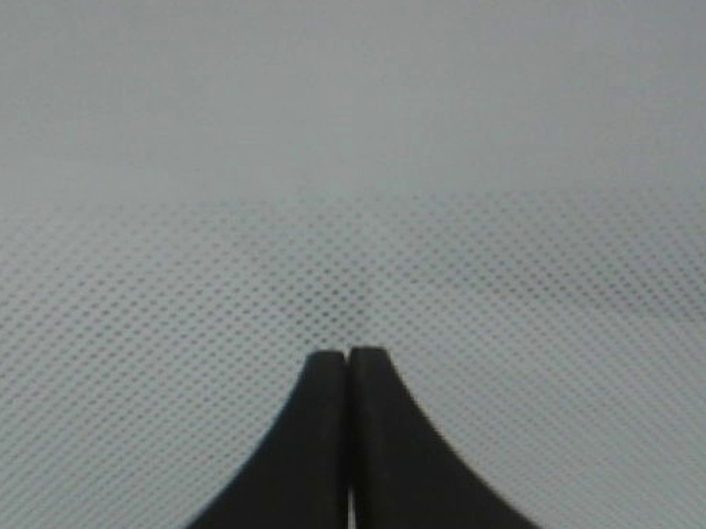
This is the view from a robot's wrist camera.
Point (x=250, y=16) vs point (x=371, y=289), which is nearer the lens?
Point (x=250, y=16)
Depth reading at point (x=89, y=227)? Answer in centimetres. No need to be exact. Say it as you would aloud.
Sixteen centimetres
What's the depth to point (x=491, y=199)? Answer in centimetres. No need to be exact. Say it as you would aloud.
Seventeen centimetres
From the viewpoint of this shot, is point (x=107, y=327) under 20 centimetres away? Yes or no?
Yes
How far is point (x=391, y=173) to point (x=250, y=16)? Answer in centimetres. No need to be exact. Say it as you would aloud.
Five centimetres
How far is point (x=107, y=327) to point (x=491, y=199)? Answer in centimetres. No need to be exact. Say it as you would aloud.
Ten centimetres
Give me the range from the camera to point (x=391, y=173). Answer in centimetres. No need to be exact. Say it as you would aloud.
Sixteen centimetres
Checking: how far is point (x=294, y=324) from my camera right now? Answer in centimetres. No need to be exact. Say it as you would aloud.
Eighteen centimetres
